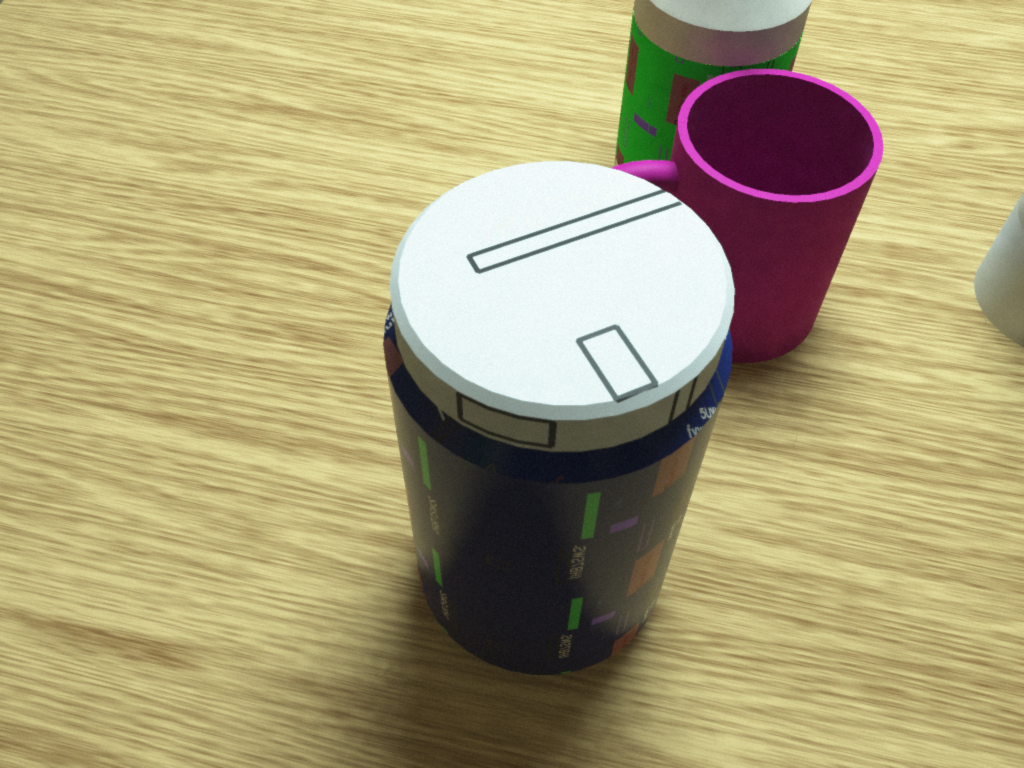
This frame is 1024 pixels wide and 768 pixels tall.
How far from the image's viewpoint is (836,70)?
1.510 feet

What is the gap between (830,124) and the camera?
0.33m

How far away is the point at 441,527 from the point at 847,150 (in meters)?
0.20

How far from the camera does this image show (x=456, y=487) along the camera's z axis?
0.21 metres

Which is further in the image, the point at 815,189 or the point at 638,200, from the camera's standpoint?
the point at 815,189

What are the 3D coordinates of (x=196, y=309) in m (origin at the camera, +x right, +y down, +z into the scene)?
(-0.121, -0.029, 0.369)

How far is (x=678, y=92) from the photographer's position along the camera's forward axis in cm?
34.3

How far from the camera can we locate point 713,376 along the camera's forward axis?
20.3cm

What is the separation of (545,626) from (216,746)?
0.339 ft

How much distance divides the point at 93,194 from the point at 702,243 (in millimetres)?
301

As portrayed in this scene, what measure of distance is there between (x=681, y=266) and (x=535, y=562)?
0.245ft

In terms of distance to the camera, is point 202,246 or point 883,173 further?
point 883,173

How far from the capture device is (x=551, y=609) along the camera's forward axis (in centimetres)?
24.2

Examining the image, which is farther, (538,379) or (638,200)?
(638,200)

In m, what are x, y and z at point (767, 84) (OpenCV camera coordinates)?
(0.088, -0.103, 0.331)

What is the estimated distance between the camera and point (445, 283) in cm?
19.5

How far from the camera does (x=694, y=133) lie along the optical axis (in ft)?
1.10

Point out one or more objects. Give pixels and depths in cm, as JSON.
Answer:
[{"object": "mug", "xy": [774, 155], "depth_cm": 35.4}]
